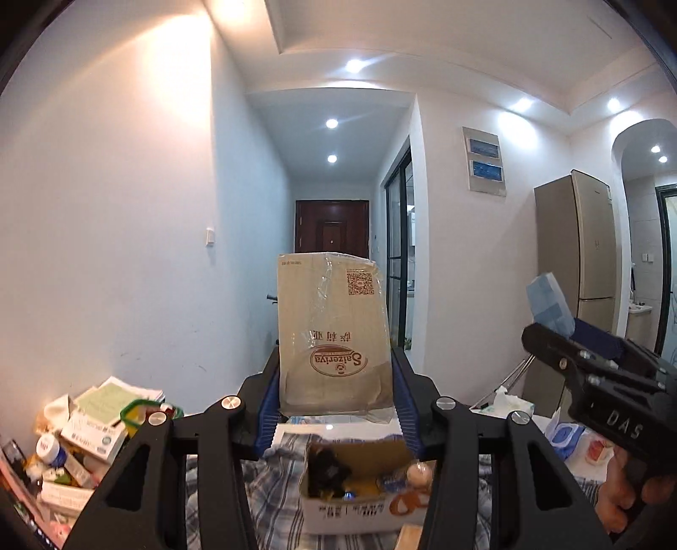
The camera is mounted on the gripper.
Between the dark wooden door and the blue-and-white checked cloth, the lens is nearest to the blue-and-white checked cloth.
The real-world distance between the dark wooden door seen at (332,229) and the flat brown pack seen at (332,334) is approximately 4189 mm.
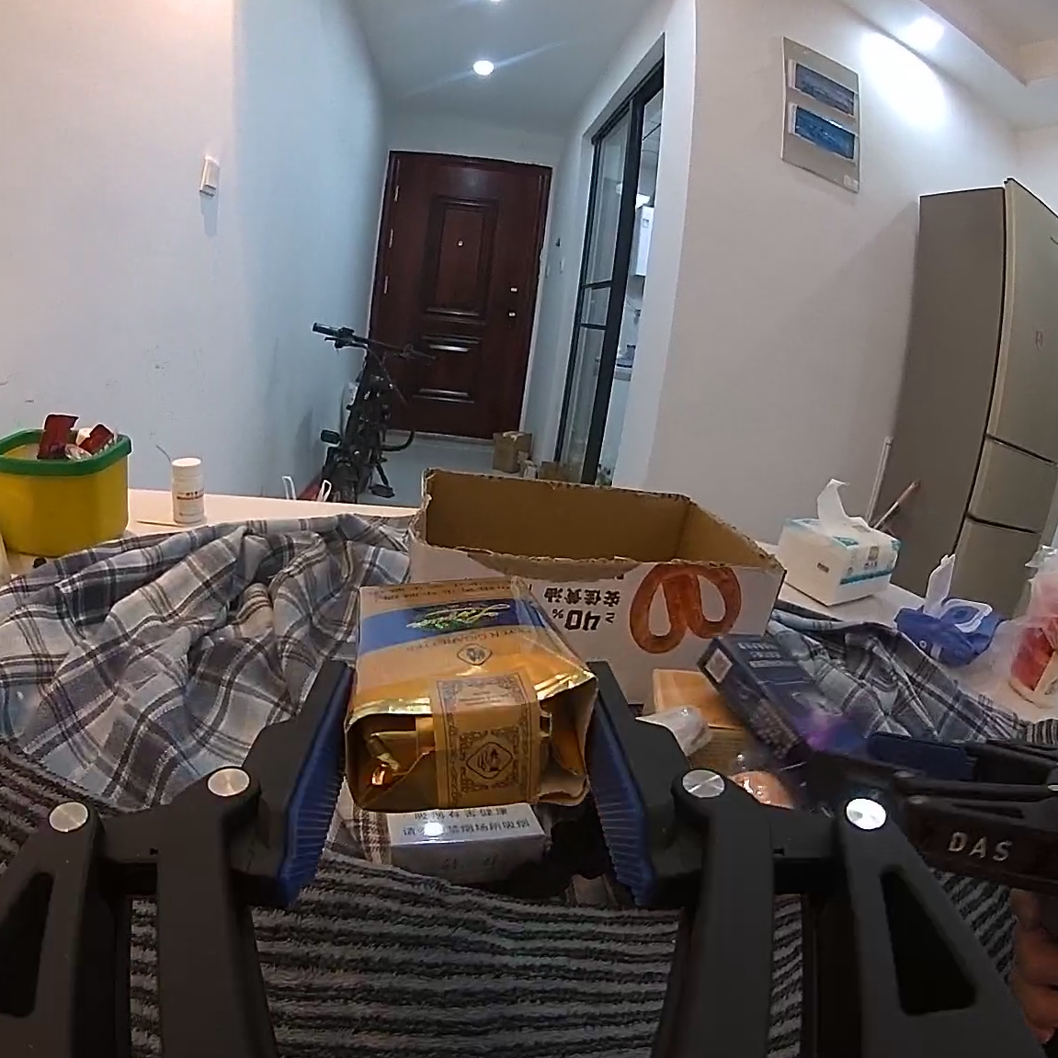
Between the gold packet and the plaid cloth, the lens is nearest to the gold packet.
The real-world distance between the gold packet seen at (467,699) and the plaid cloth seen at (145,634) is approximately 259 mm.
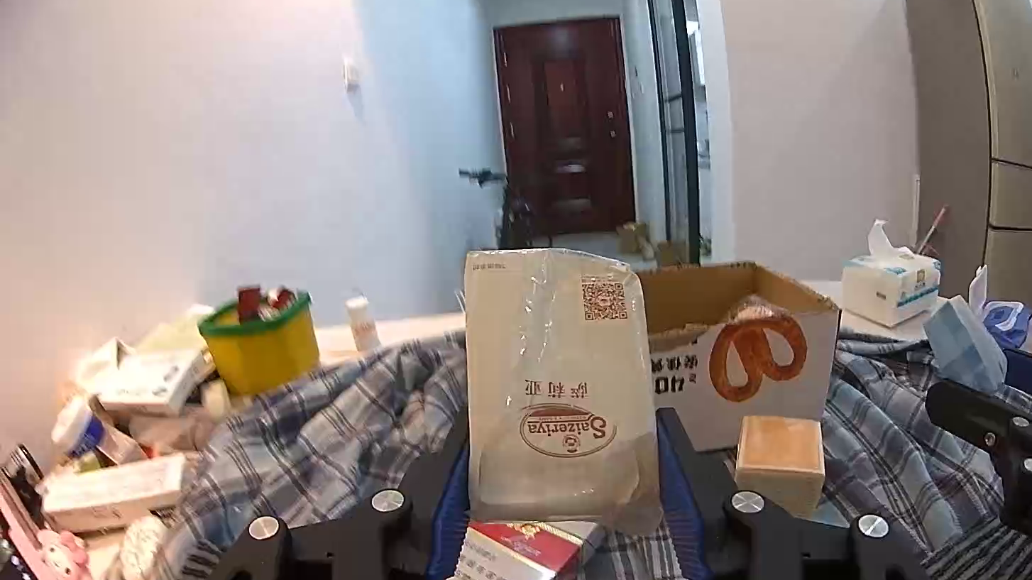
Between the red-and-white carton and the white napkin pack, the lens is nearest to the white napkin pack.
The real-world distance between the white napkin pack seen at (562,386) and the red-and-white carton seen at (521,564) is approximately 127 mm.
